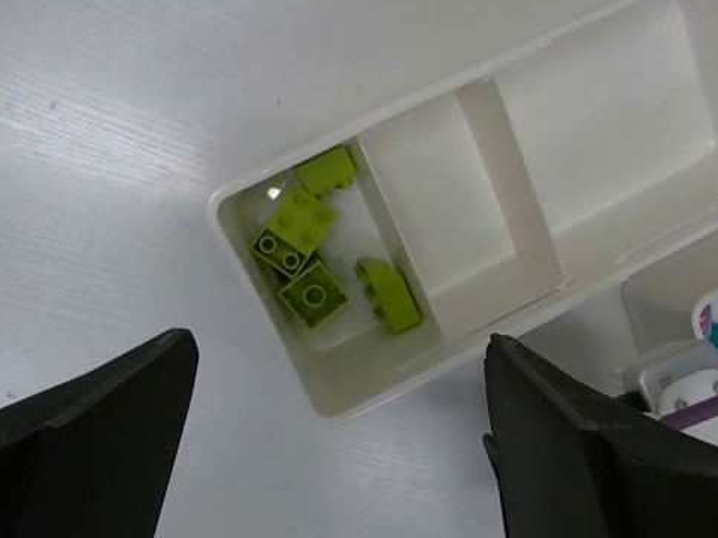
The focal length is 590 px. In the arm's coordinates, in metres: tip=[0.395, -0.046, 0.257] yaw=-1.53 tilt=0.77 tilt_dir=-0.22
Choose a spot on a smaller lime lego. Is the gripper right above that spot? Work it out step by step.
Smaller lime lego: pixel (315, 296)
Where the gripper would land: (266, 262)
Gap right in the image ~ 0.030 m
Gap up in the image ~ -0.022 m
Image right, in the arm's axes = (cos(yaw), sin(yaw)) = (cos(-1.53), sin(-1.53)) = (0.041, -0.999)
Image up, in the arm's axes = (-sin(yaw), cos(yaw)) = (0.999, 0.041)
Move = gap right * image right + gap up * image up = 0.030 * (0.041, -0.999) + (-0.022) * (0.999, 0.041) = (-0.021, -0.031) m
Target = tip + move = (0.395, -0.046) + (-0.021, -0.031) = (0.374, -0.077) m
Distance to move = sqrt((-0.021)**2 + (-0.031)**2) = 0.037 m
Lined up (within 0.02 m)? 0.037 >= 0.02, so no
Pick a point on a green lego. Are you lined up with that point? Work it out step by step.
Green lego: pixel (384, 286)
Where the gripper would land: (266, 262)
Gap right in the image ~ 0.073 m
Gap up in the image ~ -0.017 m
Image right, in the arm's axes = (cos(yaw), sin(yaw)) = (cos(-1.53), sin(-1.53)) = (0.041, -0.999)
Image up, in the arm's axes = (-sin(yaw), cos(yaw)) = (0.999, 0.041)
Move = gap right * image right + gap up * image up = 0.073 * (0.041, -0.999) + (-0.017) * (0.999, 0.041) = (-0.014, -0.074) m
Target = tip + move = (0.395, -0.046) + (-0.014, -0.074) = (0.381, -0.120) m
Distance to move = sqrt((-0.014)**2 + (-0.074)**2) = 0.075 m
Lined up (within 0.02 m)? 0.075 >= 0.02, so no
